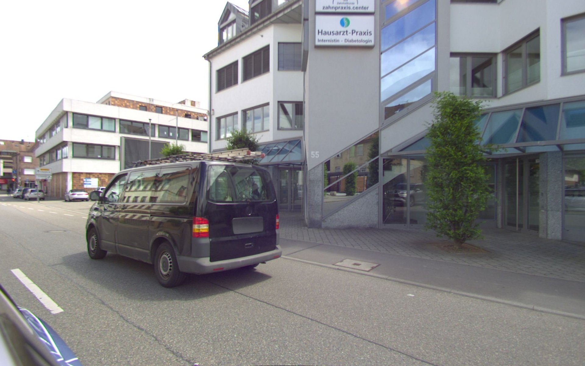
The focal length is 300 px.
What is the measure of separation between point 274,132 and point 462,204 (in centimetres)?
1136

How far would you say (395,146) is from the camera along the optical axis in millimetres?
10187

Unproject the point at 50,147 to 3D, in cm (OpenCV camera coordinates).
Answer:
(-3518, -500, 4494)

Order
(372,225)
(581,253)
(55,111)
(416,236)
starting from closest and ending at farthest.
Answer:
(581,253) < (416,236) < (372,225) < (55,111)

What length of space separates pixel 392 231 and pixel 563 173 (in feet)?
15.6

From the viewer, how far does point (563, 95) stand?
8.32 m

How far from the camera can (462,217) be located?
22.8 ft

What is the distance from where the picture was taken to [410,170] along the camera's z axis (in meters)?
10.2

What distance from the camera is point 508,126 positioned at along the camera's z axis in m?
9.16

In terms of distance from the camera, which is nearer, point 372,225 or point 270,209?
point 270,209

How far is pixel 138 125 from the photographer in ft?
146

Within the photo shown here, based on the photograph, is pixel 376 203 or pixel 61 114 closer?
pixel 376 203

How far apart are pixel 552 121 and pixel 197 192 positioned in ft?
31.7

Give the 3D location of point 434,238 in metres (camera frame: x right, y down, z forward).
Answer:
(4.10, 1.54, 8.50)

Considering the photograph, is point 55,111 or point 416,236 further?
point 55,111

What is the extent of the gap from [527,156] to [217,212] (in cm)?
1006

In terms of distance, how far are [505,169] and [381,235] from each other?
5178 mm

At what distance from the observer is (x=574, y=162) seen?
8.23 m

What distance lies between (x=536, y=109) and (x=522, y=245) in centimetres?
391

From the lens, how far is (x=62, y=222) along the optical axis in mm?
14151

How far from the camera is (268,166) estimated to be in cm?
478

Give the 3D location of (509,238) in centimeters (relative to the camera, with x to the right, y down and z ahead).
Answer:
(612, 153, 840)

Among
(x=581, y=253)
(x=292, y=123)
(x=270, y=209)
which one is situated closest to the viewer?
(x=270, y=209)
